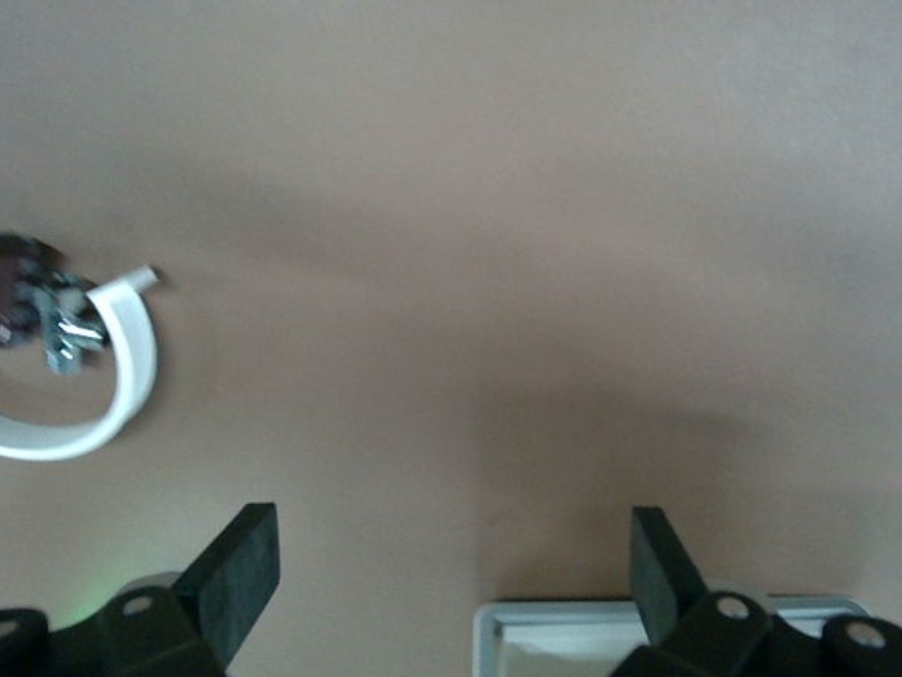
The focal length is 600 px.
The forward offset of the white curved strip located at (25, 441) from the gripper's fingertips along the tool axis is 208 millimetres.
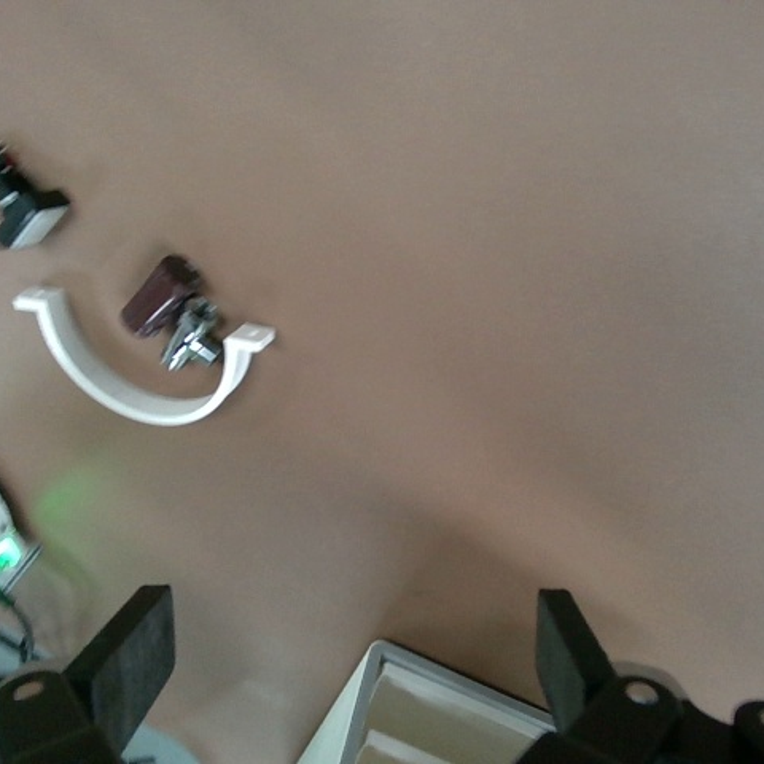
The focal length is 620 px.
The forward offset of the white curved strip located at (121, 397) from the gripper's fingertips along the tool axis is 325 millimetres.
